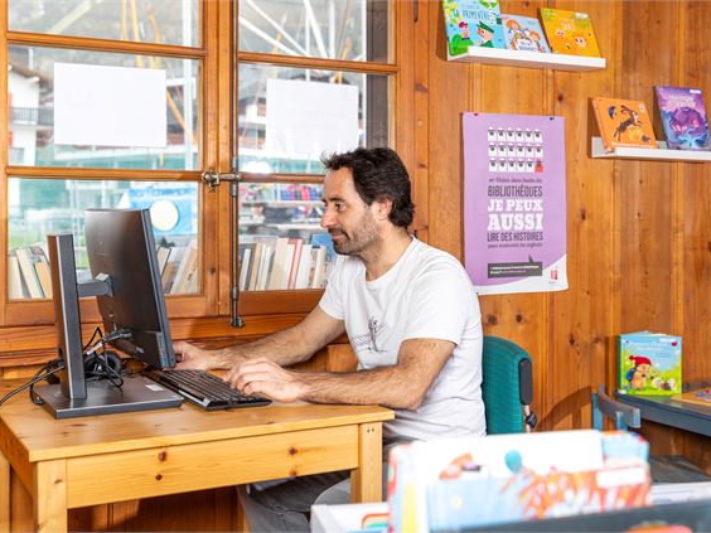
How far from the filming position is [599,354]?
3329mm

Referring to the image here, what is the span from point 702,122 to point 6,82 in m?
2.52

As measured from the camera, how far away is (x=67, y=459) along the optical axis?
1.69 meters

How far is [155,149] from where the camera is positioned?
264cm

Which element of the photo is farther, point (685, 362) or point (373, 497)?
point (685, 362)

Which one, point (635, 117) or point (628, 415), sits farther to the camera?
point (635, 117)

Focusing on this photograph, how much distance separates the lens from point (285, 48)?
2.83 m

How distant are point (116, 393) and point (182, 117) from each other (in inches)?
37.1

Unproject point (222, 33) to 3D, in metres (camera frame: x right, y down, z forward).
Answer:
(-0.40, -0.70, 2.69)

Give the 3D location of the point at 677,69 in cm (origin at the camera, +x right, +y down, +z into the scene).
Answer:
(124, -76, 347)

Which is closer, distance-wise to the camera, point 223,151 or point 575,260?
point 223,151

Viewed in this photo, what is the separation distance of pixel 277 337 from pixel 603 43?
1667mm

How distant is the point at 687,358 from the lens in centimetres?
354

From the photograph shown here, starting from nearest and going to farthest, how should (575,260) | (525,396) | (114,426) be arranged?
(114,426)
(525,396)
(575,260)

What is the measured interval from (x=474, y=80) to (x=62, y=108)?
137 cm

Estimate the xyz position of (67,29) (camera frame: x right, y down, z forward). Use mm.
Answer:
(-815, -671, 2521)

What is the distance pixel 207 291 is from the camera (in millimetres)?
2692

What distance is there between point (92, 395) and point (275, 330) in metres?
0.79

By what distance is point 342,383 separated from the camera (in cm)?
211

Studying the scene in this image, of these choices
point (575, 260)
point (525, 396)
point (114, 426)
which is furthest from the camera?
point (575, 260)

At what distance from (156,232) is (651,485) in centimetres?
189

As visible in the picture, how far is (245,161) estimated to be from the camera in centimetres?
276

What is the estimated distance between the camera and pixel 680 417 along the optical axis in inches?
119
